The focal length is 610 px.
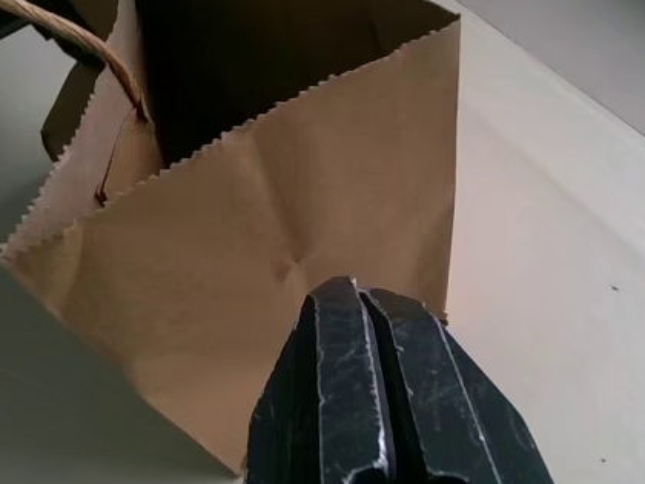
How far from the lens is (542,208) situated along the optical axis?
0.277 m

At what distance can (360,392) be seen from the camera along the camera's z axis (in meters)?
0.065

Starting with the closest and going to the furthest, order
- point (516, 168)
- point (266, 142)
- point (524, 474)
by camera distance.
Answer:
1. point (524, 474)
2. point (266, 142)
3. point (516, 168)

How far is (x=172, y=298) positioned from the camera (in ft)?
0.387

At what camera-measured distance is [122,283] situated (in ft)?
0.357

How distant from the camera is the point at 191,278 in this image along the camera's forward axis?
118 mm

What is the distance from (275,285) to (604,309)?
0.557 feet

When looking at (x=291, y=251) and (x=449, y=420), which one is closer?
(x=449, y=420)

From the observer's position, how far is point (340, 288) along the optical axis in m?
0.085

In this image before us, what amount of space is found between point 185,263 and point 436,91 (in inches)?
2.77

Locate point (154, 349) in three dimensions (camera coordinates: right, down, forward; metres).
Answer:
(-0.034, 0.022, 0.123)

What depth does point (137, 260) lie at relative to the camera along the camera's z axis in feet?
0.353

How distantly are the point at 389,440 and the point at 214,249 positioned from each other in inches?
2.64

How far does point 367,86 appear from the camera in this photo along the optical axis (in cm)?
12.3

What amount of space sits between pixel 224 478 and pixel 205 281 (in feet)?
0.320

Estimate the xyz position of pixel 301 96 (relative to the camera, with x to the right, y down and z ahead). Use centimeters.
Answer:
(-0.4, -2.7, 11.1)

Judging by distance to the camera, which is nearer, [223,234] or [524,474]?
[524,474]

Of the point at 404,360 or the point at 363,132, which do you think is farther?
the point at 363,132

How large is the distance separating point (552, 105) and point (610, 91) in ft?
0.112

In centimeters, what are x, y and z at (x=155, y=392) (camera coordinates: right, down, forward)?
(-3.7, 3.3, 13.3)

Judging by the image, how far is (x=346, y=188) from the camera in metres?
0.141

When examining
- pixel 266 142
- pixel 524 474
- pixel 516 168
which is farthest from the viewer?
pixel 516 168

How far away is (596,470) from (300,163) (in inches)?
6.35
